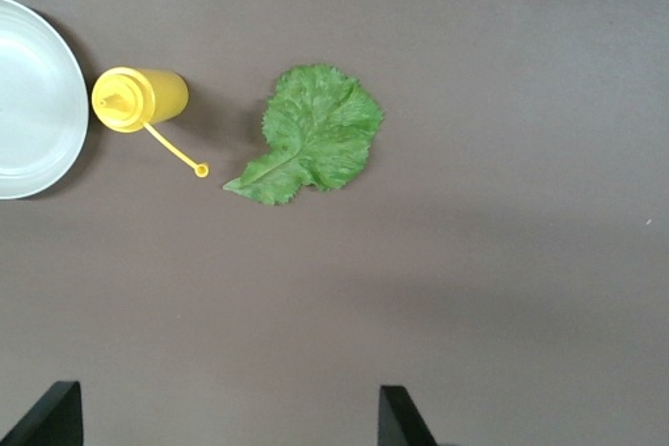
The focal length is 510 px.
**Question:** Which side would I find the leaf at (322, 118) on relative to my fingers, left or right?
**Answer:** The answer is right.

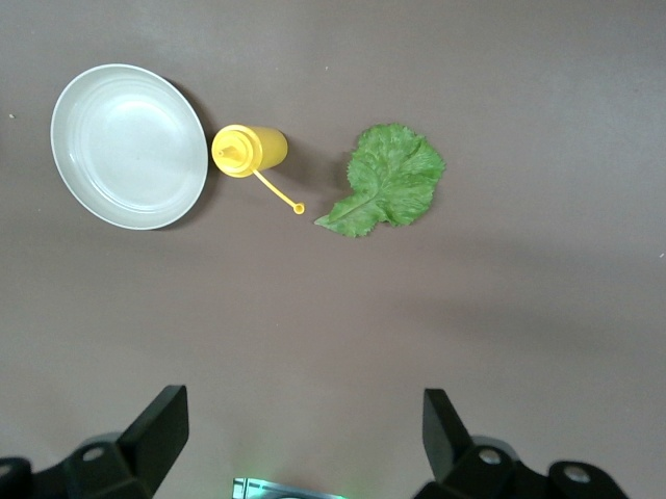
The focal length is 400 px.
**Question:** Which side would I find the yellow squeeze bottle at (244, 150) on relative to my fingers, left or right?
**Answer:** The answer is left.

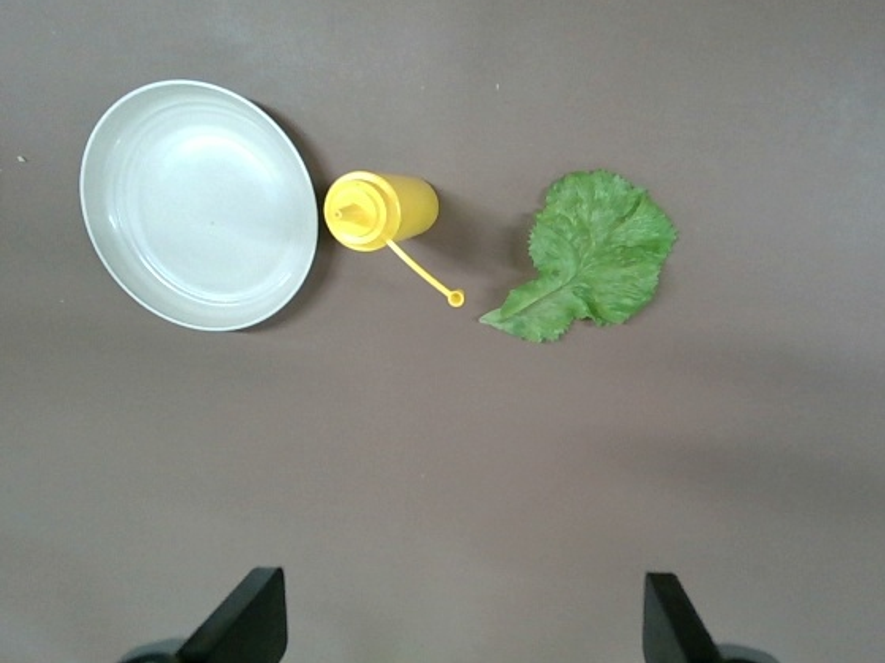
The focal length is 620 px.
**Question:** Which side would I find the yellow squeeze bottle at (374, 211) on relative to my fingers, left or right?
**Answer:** The answer is left.

